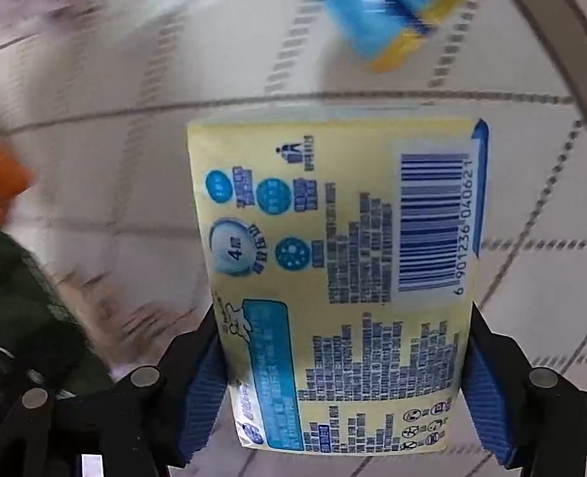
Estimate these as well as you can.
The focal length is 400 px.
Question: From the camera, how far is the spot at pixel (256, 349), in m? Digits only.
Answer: 0.095

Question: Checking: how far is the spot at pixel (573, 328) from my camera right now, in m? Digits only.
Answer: 0.145

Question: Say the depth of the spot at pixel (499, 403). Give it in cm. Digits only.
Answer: 7.1

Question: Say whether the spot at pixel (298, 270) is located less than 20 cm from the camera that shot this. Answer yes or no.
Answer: Yes

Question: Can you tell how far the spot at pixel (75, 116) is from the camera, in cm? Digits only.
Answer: 17.7

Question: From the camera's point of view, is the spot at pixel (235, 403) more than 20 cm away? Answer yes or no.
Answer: No

